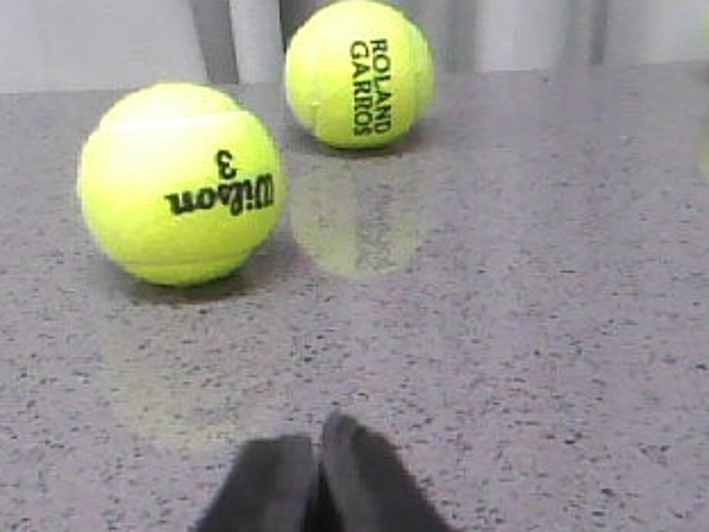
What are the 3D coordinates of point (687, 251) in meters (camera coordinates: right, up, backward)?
(0.117, 0.005, -0.398)

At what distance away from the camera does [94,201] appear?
0.35 meters

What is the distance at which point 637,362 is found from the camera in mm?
324

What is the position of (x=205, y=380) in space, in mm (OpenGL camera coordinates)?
(-43, -33, -320)

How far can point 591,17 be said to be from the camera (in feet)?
2.16

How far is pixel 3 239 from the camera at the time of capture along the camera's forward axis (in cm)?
42.4

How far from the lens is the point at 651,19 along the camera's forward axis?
2.153 ft

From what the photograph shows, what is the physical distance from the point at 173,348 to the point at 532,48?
0.38 m

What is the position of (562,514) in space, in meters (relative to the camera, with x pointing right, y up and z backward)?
(0.048, -0.057, -0.259)

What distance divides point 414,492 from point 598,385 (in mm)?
217

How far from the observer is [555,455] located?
0.923 ft

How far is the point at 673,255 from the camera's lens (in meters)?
0.39

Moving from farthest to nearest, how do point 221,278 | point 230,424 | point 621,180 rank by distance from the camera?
point 621,180 → point 221,278 → point 230,424

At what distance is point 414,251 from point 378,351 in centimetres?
7.9

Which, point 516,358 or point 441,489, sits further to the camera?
point 516,358

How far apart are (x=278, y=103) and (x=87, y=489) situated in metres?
0.35

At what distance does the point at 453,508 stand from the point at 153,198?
0.14 meters

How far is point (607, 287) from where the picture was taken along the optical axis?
1.220 ft

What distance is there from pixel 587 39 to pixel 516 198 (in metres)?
0.25

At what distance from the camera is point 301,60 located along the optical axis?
0.49 metres

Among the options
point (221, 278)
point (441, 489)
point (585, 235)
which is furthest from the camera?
point (585, 235)

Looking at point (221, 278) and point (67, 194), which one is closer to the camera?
point (221, 278)
